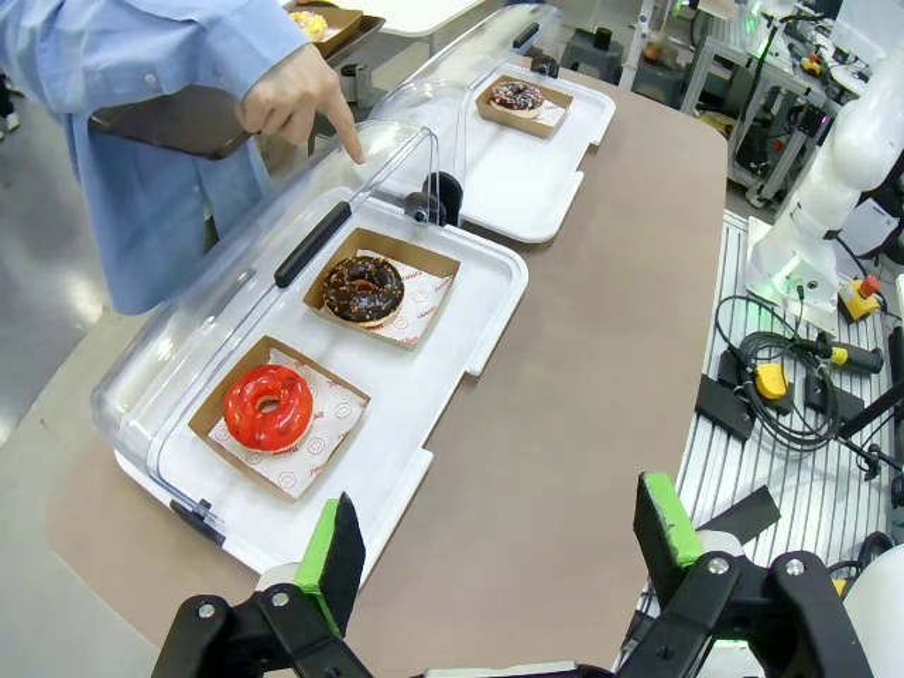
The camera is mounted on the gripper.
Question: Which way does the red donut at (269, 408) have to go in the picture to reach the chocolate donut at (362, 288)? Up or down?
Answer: Up

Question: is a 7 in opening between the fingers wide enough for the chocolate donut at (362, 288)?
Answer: Yep

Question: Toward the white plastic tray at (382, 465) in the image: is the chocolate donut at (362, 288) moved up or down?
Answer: Down

